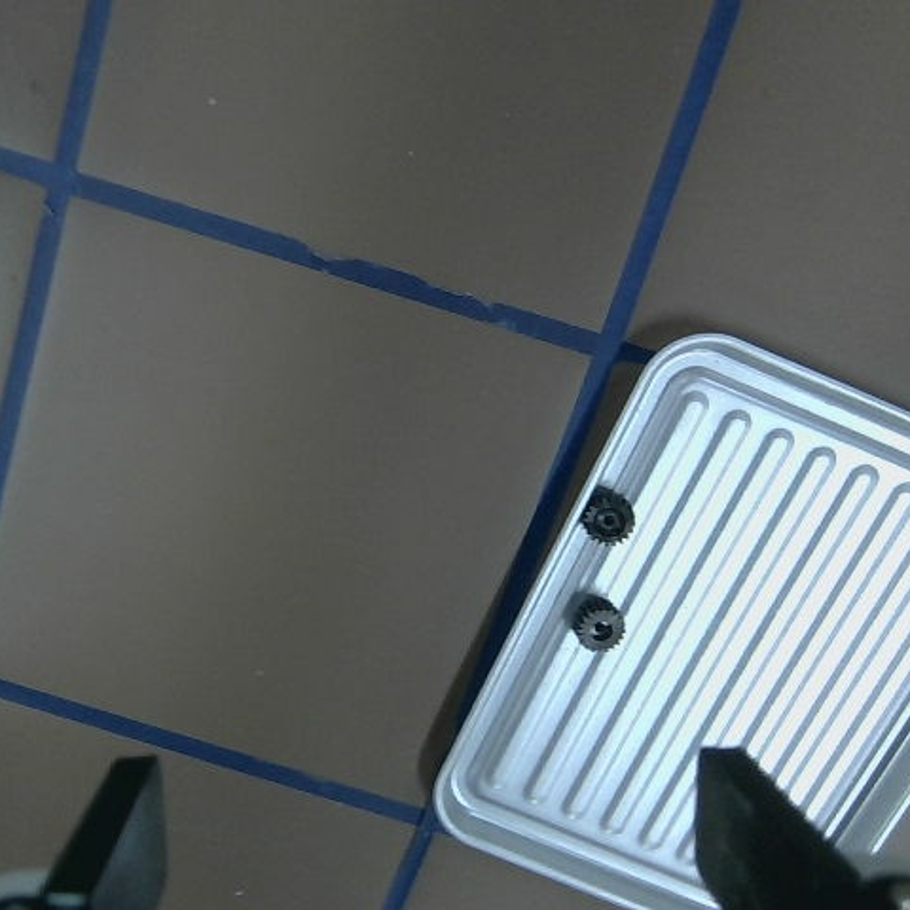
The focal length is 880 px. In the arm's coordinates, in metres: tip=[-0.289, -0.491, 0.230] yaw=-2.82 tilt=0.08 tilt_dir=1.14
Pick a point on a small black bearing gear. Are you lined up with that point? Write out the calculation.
Small black bearing gear: at (609, 520)
Going straight down, the gripper lands at: (415, 495)
Offset right in the picture ≈ 0.082 m
Offset up in the picture ≈ -0.009 m
Picture right, in the arm's axes = (cos(yaw), sin(yaw)) = (cos(-2.82), sin(-2.82)) = (-0.949, -0.316)
Picture up, in the arm's axes = (-sin(yaw), cos(yaw)) = (0.316, -0.949)
Move = offset right × picture right + offset up × picture up = 0.082 × (-0.949, -0.316) + (-0.009) × (0.316, -0.949) = (-0.081, -0.017) m
Target = tip + move = (-0.289, -0.491) + (-0.081, -0.017) = (-0.370, -0.508) m
Distance to move = √((-0.081)² + (-0.017)²) = 0.083 m
Lined up (within 0.02 m)? 0.083 ≥ 0.02, so no
